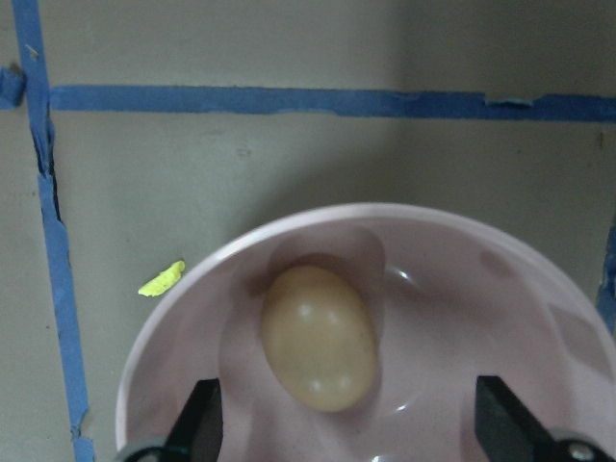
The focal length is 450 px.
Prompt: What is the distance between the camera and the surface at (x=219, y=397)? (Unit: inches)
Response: The surface at (x=219, y=397) sits about 5.7 in away.

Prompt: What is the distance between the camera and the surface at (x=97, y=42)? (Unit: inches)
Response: The surface at (x=97, y=42) sits about 6.7 in away.

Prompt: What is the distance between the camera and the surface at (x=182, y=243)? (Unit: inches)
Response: The surface at (x=182, y=243) sits about 7.5 in away.

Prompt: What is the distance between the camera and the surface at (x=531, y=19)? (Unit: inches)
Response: The surface at (x=531, y=19) sits about 6.5 in away.

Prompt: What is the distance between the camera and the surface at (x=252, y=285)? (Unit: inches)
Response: The surface at (x=252, y=285) sits about 6.9 in away.

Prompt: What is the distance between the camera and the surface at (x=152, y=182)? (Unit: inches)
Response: The surface at (x=152, y=182) sits about 7.3 in away.

